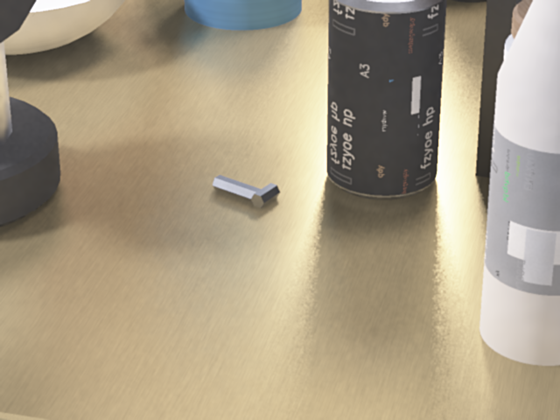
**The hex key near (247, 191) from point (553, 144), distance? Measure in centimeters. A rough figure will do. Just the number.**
24

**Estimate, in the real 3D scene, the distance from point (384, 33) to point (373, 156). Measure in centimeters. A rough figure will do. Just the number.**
8

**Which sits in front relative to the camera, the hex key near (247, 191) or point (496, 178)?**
point (496, 178)

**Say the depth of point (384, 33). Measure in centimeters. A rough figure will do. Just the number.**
85

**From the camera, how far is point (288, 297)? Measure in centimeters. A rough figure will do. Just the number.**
81

